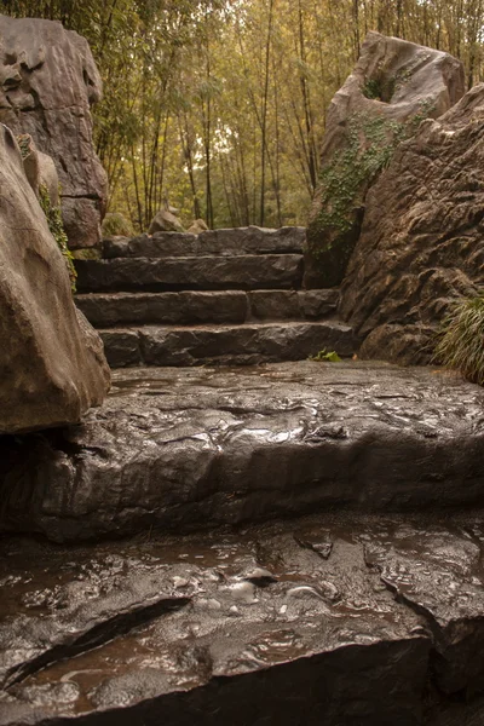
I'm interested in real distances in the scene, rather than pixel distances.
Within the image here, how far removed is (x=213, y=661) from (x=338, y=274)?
4.19m

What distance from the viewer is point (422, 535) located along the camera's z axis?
225 cm

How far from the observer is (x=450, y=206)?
4.14 metres

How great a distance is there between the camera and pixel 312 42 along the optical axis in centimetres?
768

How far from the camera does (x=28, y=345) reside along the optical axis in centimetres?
179

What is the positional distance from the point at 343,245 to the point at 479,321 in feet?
6.75

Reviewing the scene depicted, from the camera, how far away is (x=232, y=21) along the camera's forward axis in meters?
8.26

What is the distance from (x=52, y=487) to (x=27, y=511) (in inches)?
4.8

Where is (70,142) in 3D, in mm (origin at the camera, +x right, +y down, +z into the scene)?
(-1373, -1770, 4625)

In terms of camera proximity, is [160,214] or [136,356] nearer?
[136,356]

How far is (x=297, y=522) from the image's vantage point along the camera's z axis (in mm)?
2307

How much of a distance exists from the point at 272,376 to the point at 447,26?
5233 mm

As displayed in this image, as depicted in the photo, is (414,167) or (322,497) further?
(414,167)

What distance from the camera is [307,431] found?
2.45 m

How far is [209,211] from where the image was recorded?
418 inches

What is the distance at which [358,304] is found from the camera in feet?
15.9

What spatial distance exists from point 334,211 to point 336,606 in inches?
158

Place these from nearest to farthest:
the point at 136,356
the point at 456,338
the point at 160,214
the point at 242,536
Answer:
the point at 242,536
the point at 456,338
the point at 136,356
the point at 160,214

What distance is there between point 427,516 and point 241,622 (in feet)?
3.34

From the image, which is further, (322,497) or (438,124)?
(438,124)

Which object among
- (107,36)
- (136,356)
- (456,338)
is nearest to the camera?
(456,338)

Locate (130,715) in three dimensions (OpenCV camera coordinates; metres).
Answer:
(-0.28, 0.87, 1.43)

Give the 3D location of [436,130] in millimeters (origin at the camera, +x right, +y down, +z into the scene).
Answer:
(1500, -1800, 4457)
